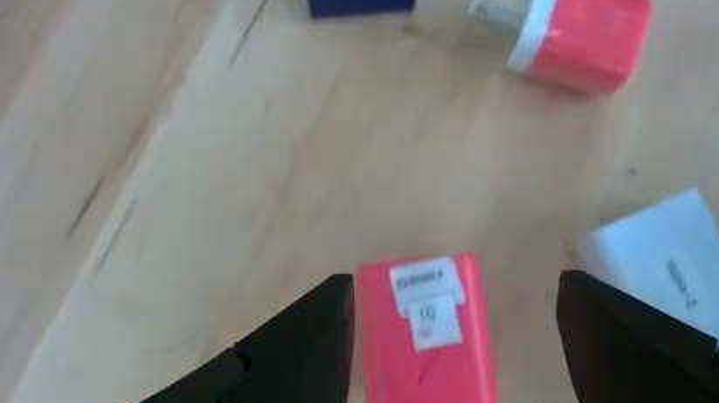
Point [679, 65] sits 0.181 m from the camera.
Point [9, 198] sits 0.182 m from the camera.
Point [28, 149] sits 0.184 m from the camera.
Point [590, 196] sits 0.174 m from the camera.
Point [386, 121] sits 0.182 m from the camera.
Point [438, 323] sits 0.136 m from the camera.
